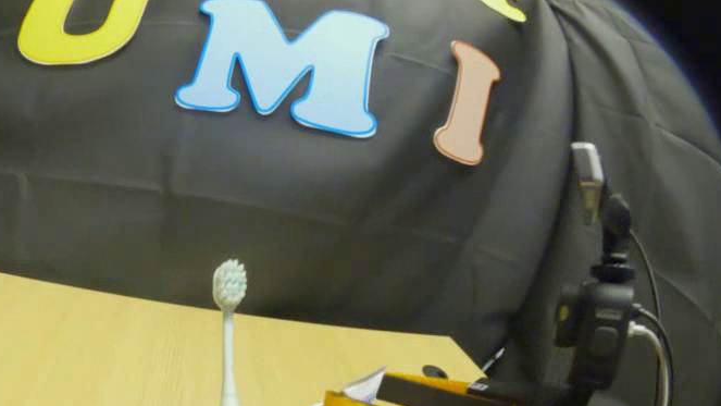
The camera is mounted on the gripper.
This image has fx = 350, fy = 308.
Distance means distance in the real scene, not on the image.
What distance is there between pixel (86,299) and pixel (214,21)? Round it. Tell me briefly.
Close to 72 cm.
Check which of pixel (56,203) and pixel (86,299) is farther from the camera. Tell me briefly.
Pixel (56,203), I'd say.
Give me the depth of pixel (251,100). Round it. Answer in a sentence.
I'd say 68 cm.
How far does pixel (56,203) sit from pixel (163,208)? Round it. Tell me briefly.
Roughly 26 cm.
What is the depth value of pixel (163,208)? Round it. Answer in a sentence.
Its depth is about 64 cm.
